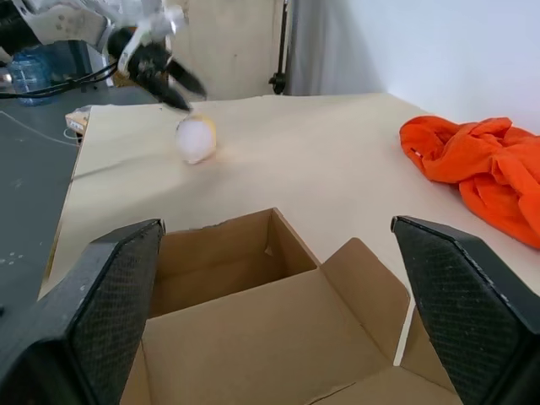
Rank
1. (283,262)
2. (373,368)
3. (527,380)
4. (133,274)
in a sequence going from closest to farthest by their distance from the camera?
(527,380) < (133,274) < (373,368) < (283,262)

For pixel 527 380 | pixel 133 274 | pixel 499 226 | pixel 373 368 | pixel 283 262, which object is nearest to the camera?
pixel 527 380

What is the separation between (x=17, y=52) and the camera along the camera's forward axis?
0.378 metres

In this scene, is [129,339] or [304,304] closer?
[129,339]

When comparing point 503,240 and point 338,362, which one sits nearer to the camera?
point 338,362

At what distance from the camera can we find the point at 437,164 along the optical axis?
495 millimetres

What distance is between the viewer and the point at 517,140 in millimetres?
489

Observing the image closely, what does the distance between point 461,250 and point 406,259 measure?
0.090 ft

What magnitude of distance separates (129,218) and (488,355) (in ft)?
1.282

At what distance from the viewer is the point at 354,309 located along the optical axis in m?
0.220

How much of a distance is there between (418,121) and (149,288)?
59.4 centimetres

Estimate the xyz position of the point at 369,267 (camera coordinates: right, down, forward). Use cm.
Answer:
(6.6, 4.2, 20.8)

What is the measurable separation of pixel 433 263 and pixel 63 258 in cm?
35.3

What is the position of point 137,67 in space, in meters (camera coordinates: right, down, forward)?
(-0.157, -0.168, 0.414)

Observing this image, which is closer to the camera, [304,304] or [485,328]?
[485,328]

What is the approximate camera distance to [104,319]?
0.063 metres

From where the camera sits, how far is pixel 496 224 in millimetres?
427

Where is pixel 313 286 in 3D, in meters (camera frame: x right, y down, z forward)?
(0.036, 0.062, 0.240)

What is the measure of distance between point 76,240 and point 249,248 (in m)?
0.197

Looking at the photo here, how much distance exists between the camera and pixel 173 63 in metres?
0.480

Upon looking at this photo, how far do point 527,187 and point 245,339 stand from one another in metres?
0.388

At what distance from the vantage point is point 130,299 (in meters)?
0.074

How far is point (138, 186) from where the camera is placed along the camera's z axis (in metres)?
0.450
